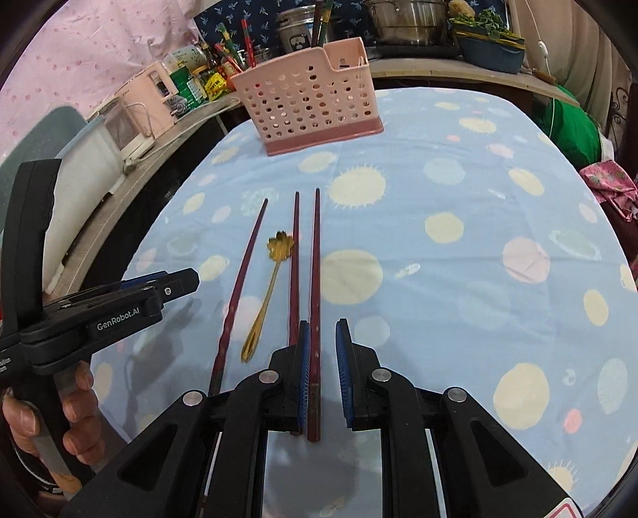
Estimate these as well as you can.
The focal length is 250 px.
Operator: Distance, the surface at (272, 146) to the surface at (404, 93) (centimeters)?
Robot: Around 30.2 cm, point to point.
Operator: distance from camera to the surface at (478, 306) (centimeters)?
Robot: About 14.5 cm from the camera.
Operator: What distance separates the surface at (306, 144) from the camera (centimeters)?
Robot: Close to 33.0 cm.
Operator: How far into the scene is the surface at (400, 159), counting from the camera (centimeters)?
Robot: 25.4 cm, roughly.
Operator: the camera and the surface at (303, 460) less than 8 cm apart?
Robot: No
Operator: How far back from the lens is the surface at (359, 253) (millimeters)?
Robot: Close to 201 mm.
